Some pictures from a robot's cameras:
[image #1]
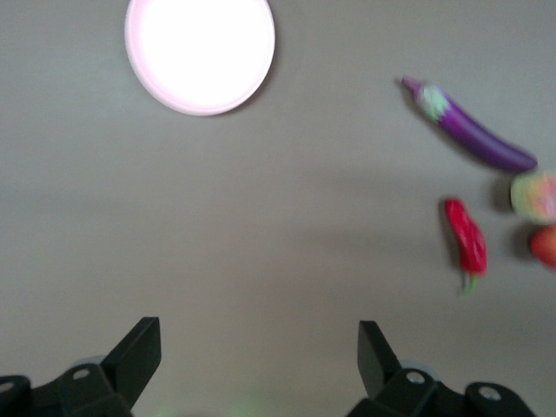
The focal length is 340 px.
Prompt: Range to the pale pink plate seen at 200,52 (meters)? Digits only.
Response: 0.470

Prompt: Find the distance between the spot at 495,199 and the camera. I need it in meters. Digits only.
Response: 0.543

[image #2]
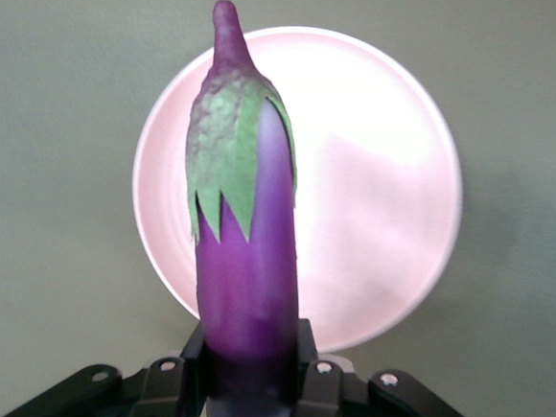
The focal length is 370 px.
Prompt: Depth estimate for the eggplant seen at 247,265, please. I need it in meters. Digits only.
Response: 0.114

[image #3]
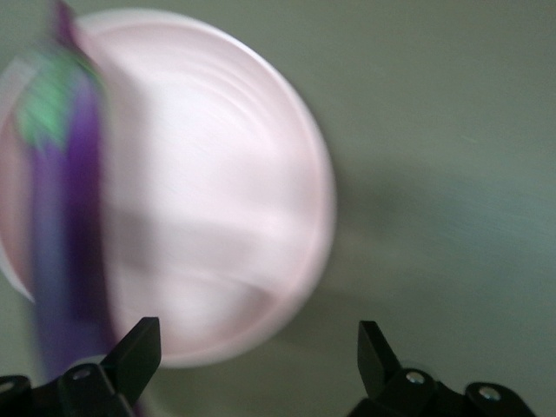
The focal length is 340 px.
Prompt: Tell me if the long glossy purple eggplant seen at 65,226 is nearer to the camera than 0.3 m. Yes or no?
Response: yes

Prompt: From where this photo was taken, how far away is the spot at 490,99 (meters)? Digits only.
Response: 0.198

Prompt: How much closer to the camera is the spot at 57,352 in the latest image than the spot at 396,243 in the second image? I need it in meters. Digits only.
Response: 0.062

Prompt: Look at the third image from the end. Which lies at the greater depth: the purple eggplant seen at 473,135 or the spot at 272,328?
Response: spot at 272,328

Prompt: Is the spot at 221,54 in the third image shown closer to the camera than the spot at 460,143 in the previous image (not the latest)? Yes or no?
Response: yes

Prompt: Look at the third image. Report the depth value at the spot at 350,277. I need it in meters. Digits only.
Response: 0.215

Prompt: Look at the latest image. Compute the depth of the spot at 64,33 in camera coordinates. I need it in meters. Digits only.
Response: 0.163

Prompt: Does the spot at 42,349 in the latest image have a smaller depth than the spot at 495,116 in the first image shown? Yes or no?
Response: yes

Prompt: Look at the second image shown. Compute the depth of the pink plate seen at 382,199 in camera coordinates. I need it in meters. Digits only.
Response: 0.228

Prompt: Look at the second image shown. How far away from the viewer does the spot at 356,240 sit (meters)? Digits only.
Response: 0.236

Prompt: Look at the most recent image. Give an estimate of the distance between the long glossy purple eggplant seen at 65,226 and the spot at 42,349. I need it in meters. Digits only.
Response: 0.065

